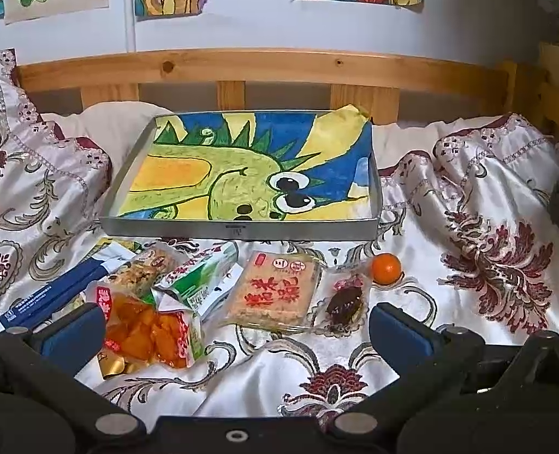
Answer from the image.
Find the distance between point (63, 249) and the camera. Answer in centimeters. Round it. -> 46
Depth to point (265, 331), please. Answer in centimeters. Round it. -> 37
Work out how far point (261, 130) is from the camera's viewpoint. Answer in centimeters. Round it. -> 64
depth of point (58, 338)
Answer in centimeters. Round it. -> 10
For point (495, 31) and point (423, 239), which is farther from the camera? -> point (495, 31)
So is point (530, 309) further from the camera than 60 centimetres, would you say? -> nope
